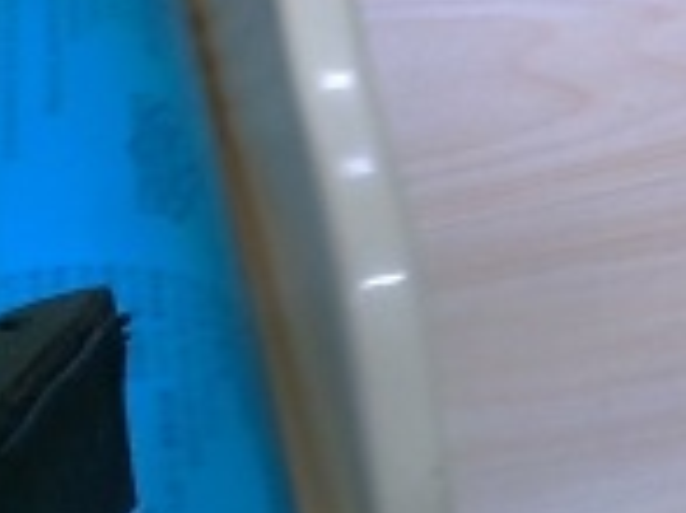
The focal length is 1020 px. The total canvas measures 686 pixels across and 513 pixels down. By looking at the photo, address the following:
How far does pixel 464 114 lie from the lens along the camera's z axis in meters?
0.281

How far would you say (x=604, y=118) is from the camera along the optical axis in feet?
0.950

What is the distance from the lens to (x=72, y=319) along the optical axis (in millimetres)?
92

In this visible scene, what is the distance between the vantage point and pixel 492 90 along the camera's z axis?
282 mm

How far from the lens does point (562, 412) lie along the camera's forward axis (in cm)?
29.6

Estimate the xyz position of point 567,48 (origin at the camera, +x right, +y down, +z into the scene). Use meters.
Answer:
(0.064, -0.059, 0.285)

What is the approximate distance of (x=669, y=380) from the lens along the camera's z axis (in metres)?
0.302

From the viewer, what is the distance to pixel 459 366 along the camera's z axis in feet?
0.944

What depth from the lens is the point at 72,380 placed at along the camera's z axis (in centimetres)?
8.7

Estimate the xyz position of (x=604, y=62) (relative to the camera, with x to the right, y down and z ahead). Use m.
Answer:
(0.075, -0.056, 0.288)

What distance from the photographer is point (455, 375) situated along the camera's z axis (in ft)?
0.943
